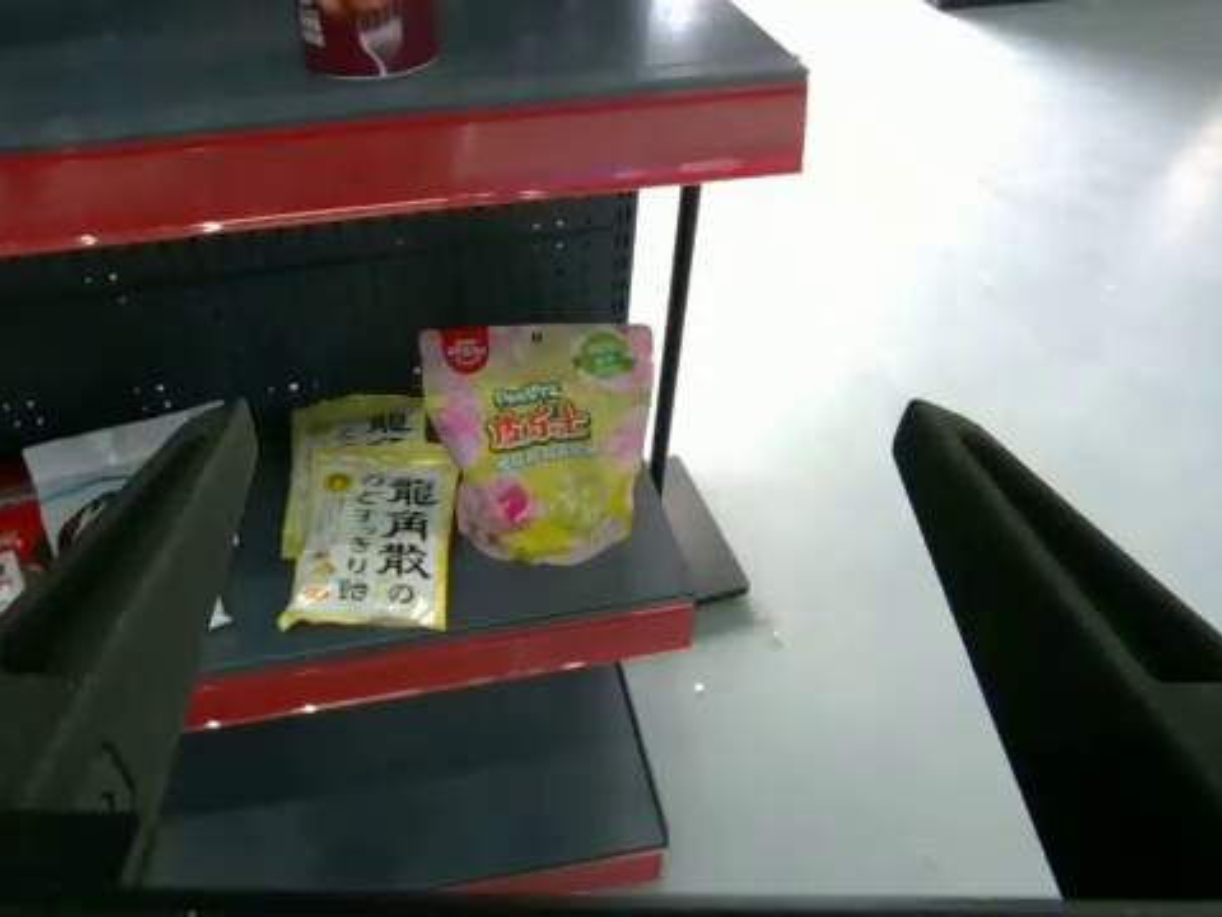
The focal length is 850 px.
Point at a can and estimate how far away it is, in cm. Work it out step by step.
Pixel: (375, 52)
Opposite edges: (304, 39), (436, 39)
Apparent span = 436 - 304 = 132 px
Actual span ~ 5.9 cm
Depth = focal length * actual span / apparent span = 850 * 5.9 / 132 = 38.0 cm
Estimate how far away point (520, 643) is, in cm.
68.0
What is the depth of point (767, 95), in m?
0.379
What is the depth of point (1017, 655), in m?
0.096
